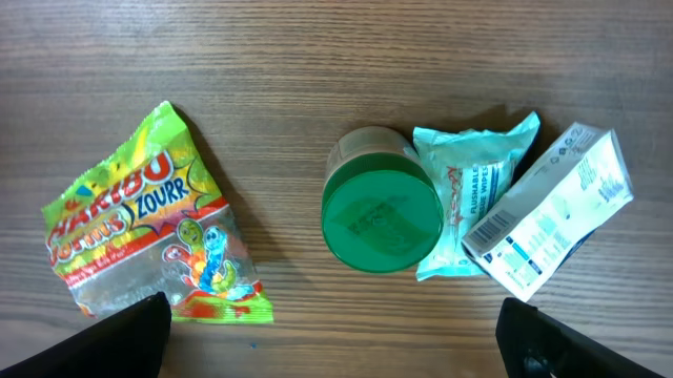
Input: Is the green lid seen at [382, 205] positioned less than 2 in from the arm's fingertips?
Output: no
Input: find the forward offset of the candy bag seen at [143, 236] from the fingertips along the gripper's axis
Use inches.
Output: about 4.9 in
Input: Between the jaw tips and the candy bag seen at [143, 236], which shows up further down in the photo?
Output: the jaw tips
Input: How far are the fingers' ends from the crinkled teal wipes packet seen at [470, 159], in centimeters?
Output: about 16.2 cm
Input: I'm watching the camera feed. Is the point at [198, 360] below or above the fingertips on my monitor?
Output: below
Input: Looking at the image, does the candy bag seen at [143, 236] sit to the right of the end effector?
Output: no
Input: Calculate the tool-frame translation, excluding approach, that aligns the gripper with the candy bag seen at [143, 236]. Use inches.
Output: 5.1 in to the left, 2.2 in down
